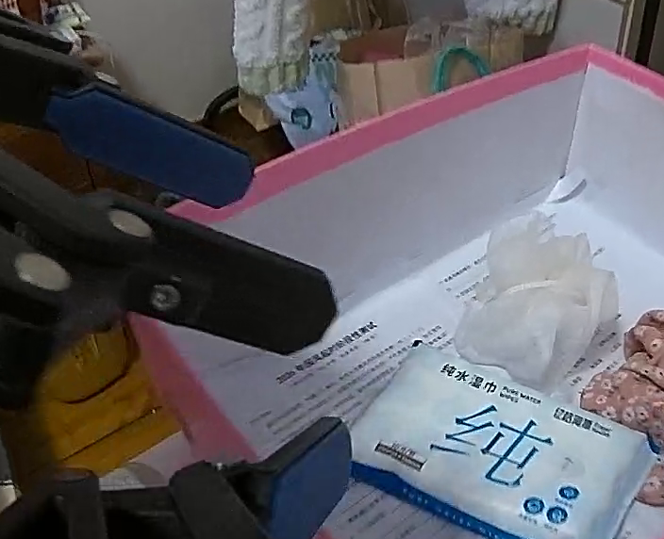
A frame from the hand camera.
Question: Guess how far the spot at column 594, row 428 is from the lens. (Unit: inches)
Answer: 11 in

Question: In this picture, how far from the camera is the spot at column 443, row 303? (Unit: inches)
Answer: 14 in

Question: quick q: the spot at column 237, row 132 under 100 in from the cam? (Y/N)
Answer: Y

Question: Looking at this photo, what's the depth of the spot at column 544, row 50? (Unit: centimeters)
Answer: 124 cm

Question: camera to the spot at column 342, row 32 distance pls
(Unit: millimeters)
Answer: 1412 mm

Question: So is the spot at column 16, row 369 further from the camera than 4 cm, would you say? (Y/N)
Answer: Y

